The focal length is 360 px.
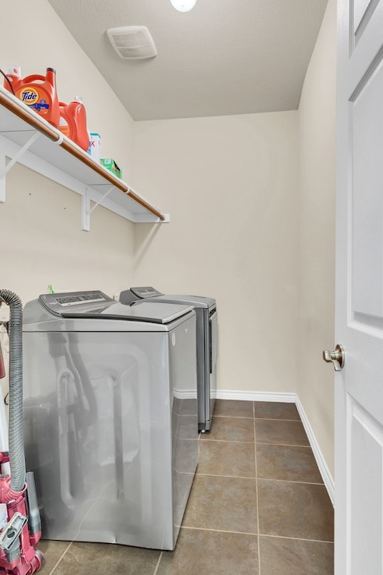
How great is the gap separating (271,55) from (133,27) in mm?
962

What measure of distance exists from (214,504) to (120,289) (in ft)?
6.17

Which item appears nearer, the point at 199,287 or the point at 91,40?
the point at 91,40

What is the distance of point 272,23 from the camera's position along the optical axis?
2239 mm

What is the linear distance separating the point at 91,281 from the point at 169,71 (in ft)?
5.41

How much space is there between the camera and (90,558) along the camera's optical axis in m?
1.43

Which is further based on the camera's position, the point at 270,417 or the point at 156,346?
the point at 270,417

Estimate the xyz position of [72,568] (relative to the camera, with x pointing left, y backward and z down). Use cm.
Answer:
(45, -137, 106)

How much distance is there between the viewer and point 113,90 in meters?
2.95

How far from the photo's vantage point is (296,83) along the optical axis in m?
2.89

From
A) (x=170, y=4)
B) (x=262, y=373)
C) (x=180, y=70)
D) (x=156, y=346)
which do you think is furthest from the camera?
(x=262, y=373)

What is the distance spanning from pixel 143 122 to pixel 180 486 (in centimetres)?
317

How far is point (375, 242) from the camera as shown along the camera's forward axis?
0.76m

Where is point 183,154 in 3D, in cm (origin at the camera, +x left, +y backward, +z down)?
(8, -347, -126)

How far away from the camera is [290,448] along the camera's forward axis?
236 cm

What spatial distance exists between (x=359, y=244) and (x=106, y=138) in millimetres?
2506

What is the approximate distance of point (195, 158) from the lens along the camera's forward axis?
3.46 metres

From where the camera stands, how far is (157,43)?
2400 millimetres

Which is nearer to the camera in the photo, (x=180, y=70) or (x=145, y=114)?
(x=180, y=70)

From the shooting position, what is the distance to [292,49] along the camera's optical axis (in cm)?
249

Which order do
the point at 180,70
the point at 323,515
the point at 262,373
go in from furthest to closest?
the point at 262,373 > the point at 180,70 > the point at 323,515

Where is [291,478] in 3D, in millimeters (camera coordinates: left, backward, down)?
(-551, -2007, 1056)

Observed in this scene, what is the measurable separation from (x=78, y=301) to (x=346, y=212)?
4.44 ft
